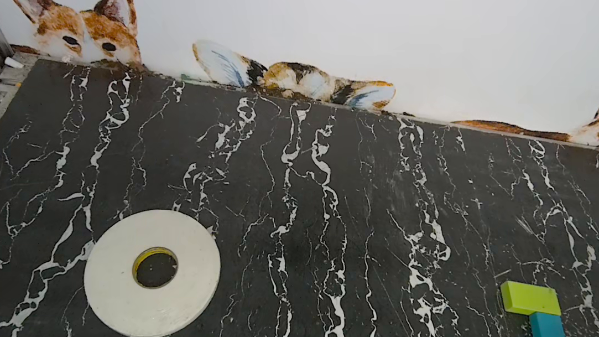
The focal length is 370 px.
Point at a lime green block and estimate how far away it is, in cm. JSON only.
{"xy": [528, 298], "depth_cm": 41.4}
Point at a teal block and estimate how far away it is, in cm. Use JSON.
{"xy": [546, 326], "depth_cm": 39.9}
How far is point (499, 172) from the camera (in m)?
0.53
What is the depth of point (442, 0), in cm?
45.0
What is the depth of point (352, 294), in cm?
39.4
